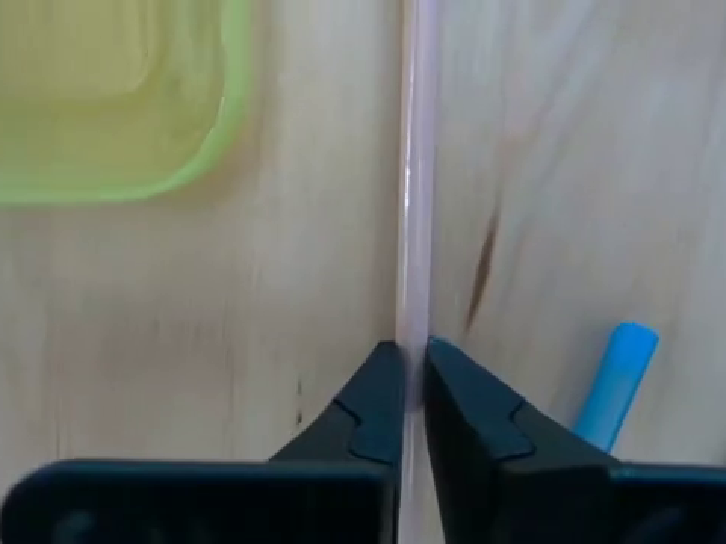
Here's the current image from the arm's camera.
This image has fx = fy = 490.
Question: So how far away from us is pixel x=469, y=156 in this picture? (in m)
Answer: 0.104 m

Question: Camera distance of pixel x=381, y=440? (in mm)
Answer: 63 mm

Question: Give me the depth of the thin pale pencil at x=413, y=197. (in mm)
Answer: 105 mm

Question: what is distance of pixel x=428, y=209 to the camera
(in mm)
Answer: 105 mm

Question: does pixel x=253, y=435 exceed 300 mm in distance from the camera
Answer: no

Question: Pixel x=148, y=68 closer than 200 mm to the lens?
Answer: yes

